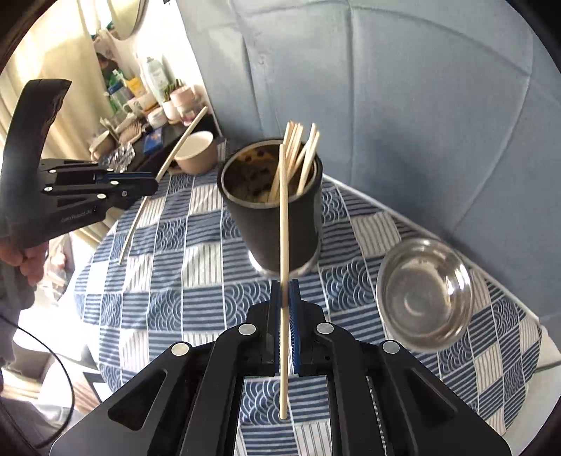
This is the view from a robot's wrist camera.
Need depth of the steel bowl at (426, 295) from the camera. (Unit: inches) 10.4
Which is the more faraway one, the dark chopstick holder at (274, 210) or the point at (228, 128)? point at (228, 128)
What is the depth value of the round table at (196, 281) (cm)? 32.8
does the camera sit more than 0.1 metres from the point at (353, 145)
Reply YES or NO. YES
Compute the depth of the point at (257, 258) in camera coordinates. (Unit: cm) 29.4
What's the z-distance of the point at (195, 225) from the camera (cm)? 38.9
